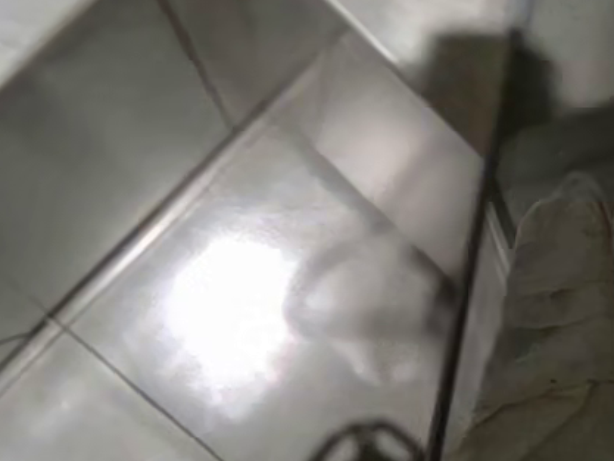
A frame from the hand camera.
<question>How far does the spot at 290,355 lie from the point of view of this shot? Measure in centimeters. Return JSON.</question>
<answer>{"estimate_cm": 124.1}</answer>
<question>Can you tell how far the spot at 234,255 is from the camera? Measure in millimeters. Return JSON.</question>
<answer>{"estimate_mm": 1242}</answer>
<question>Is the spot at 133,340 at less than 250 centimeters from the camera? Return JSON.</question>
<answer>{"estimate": true}</answer>
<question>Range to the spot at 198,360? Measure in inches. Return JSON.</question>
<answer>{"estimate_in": 48.9}</answer>
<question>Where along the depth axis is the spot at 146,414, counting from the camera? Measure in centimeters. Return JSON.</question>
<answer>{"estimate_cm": 124.0}</answer>
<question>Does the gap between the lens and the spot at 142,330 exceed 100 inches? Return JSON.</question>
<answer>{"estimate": false}</answer>
